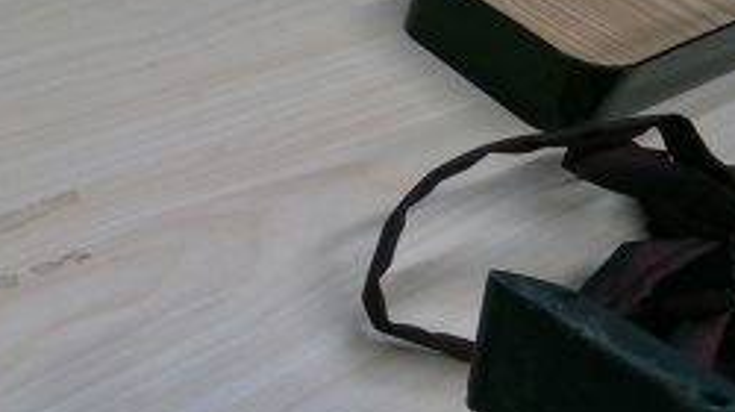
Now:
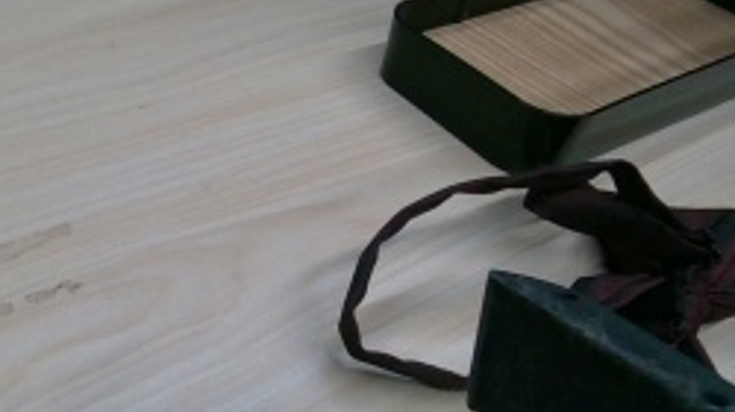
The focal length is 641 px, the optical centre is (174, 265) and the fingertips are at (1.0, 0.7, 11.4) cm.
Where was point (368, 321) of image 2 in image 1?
[394, 291]
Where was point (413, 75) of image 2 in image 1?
[440, 27]
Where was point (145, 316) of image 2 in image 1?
[157, 287]
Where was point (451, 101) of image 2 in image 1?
[482, 54]
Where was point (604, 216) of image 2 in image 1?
[650, 176]
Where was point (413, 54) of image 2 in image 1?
[440, 4]
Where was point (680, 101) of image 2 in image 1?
out of view
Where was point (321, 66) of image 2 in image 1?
[342, 19]
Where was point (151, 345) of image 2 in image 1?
[163, 318]
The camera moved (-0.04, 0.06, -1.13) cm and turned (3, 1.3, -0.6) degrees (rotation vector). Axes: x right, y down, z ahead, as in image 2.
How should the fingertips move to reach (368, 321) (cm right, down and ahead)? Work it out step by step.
In image 1: (394, 291)
Lens distortion: small
Without the rotation = (394, 291) rotated by (-3, -1.3, 0.6) degrees = (378, 327)
Parallax in x = 378 − 368 = 10 px
Pixels from centre = 378 − 174 = 204 px
Depth = (focal length × move right − pixels from centre × move ahead) ÷ parallax = (641 × (-0.04) − 204 × (-1.13)) ÷ 10 = (-25.64 − (-230.52)) ÷ 10 = 204.88 ÷ 10 = 20.5 cm
Right of the camera = (x − centre x) × depth ÷ focal length = (368 − 174) × 20.5 ÷ 641 = 6.2 cm
Down from the camera = (y − centre y) × depth ÷ focal length = (321 − 265) × 20.5 ÷ 641 = 1.8 cm
Offset = (right, down, depth) − fingertips = (6.2, 1.8, 20.5) − (1.0, 0.7, 11.4) = (5.2, 1.1, 9.1) cm
If I closed now, would that point be between the fingertips? no
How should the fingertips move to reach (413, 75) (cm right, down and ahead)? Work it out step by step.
In image 1: (440, 27)
Lens distortion: small
Without the rotation = (440, 27) rotated by (-3, -1.3, 0.6) degrees = (421, 69)
Parallax in x = 421 − 413 = 8 px, too small to triangulate
Depth ≈ 27.8 cm
Right of the camera = (x − centre x) × depth ÷ focal length = (413 − 174) × 27.8 ÷ 641 = 10.4 cm
Down from the camera = (y − centre y) × depth ÷ focal length = (75 − 265) × 27.8 ÷ 641 = -8.2 cm
Offset = (right, down, depth) − fingertips = (10.4, -8.2, 27.8) − (1.0, 0.7, 11.4) = (9.4, -8.9, 16.4) cm
If I closed now, would that point be between the fingertips? no
